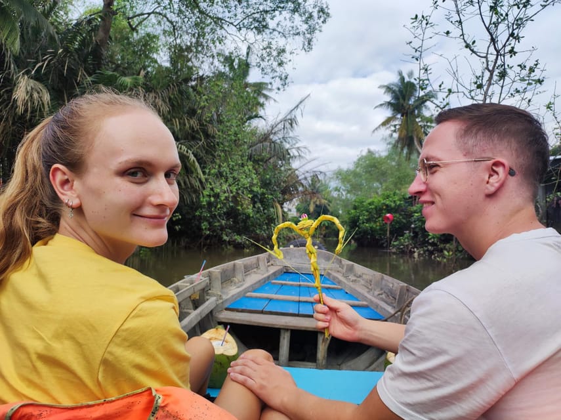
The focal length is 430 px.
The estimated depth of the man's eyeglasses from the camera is 0.72 meters.
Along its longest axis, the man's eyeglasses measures 0.16 meters.
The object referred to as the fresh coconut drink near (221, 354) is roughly 0.17 meters long.
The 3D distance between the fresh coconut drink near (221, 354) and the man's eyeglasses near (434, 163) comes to 0.79 meters.
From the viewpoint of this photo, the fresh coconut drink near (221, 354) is 1.19 meters away.
